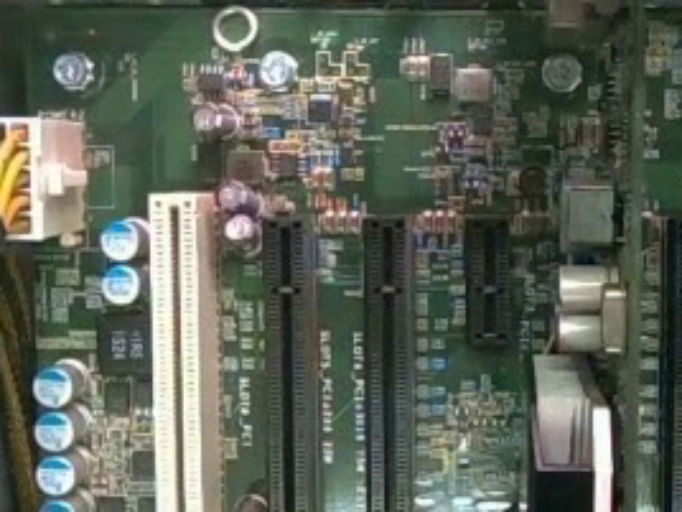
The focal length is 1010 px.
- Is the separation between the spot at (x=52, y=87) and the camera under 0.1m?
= Nope.
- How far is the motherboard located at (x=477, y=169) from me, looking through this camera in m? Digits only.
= 0.207
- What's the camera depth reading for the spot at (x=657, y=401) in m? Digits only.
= 0.202
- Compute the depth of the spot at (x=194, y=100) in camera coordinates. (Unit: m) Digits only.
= 0.215
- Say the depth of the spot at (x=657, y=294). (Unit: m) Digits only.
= 0.200
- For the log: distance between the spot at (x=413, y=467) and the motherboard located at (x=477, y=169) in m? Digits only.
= 0.064
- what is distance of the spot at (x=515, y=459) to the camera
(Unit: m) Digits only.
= 0.209
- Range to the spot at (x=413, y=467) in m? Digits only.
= 0.213
